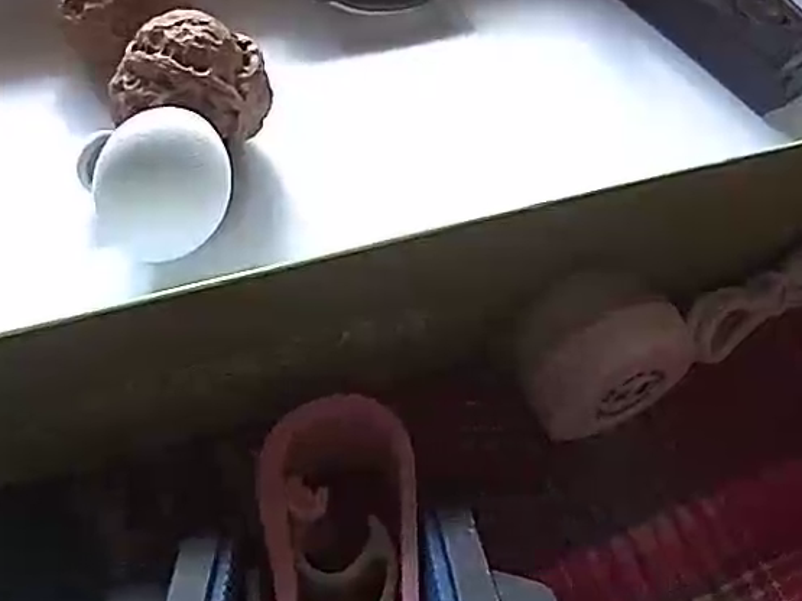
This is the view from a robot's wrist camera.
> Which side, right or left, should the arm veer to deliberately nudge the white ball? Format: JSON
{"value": "left"}
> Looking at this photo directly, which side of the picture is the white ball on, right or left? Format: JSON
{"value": "left"}
